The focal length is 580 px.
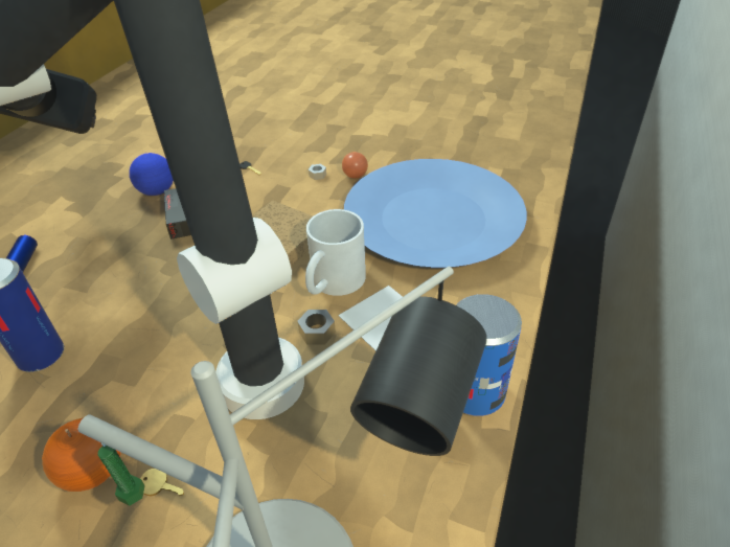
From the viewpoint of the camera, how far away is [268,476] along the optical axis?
22.33 inches

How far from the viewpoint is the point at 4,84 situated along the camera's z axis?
0.520 m

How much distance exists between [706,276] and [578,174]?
1815 mm

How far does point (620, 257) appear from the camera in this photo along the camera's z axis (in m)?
1.652

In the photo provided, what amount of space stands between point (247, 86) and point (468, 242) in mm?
667

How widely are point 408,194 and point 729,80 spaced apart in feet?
1.754

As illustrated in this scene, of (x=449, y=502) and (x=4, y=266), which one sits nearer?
(x=449, y=502)

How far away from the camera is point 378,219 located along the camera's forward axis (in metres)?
0.855

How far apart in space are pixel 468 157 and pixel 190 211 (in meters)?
0.630

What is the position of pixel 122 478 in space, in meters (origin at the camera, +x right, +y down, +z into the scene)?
(-0.187, 0.159, 0.452)

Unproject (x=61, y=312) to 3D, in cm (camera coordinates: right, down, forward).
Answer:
(-38.7, 4.9, 74.1)

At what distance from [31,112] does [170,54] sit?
34.5cm

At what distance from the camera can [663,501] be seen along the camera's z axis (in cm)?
76.1

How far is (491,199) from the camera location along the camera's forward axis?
2.875 ft

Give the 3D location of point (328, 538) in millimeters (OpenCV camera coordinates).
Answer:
(-31, 231, 508)

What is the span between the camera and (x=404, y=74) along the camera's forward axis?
1.240 metres

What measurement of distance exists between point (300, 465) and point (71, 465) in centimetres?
20.7

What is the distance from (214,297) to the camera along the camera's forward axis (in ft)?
1.590

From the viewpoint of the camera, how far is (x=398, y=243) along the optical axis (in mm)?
814
